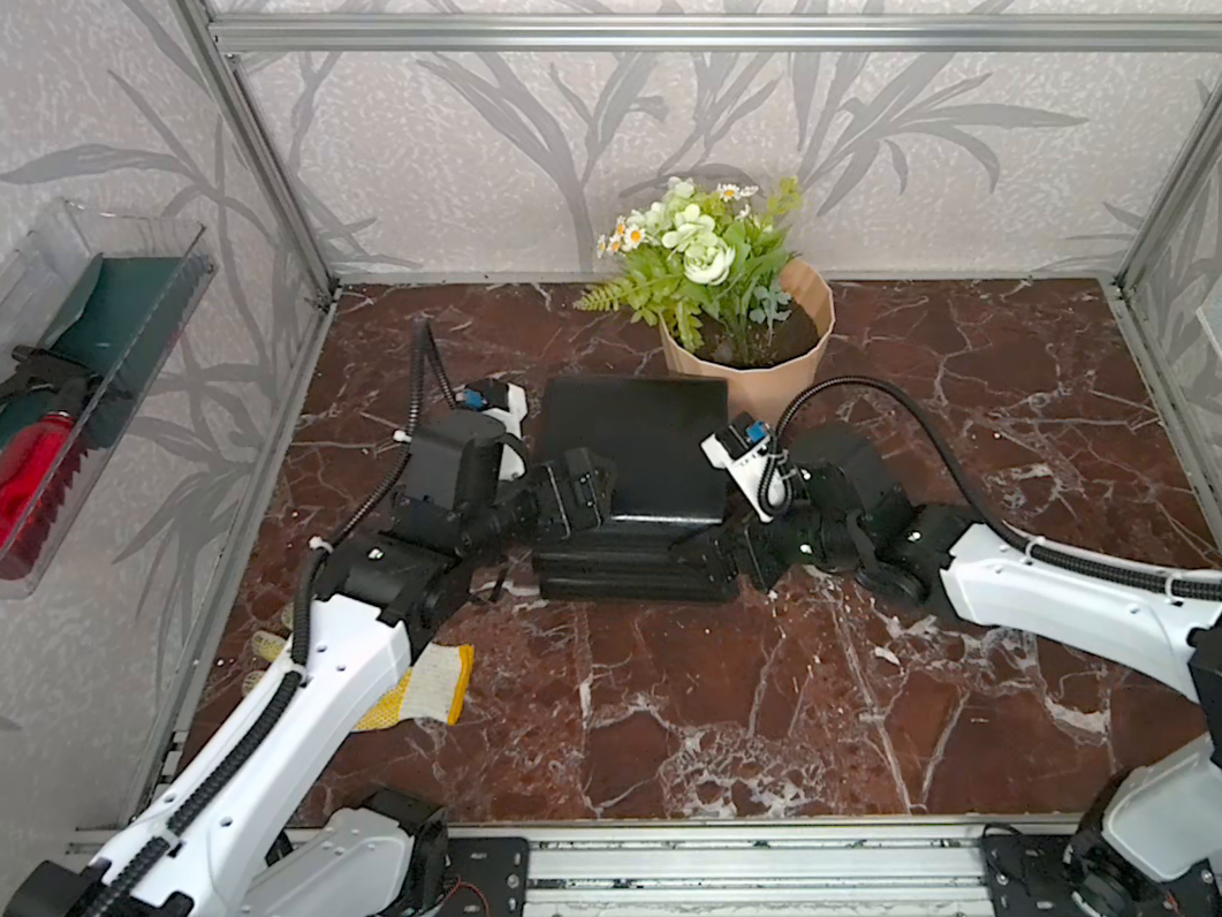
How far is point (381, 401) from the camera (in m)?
1.097
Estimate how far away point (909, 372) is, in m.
1.127
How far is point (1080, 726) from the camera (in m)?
0.843
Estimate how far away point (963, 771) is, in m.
0.816
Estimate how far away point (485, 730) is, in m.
0.839
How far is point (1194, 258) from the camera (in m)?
1.142
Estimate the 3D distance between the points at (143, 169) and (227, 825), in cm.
71.1
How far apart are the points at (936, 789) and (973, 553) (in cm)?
34.4
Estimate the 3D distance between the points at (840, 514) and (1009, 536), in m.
0.127
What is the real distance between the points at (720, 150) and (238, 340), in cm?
66.0
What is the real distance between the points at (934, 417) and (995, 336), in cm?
17.6
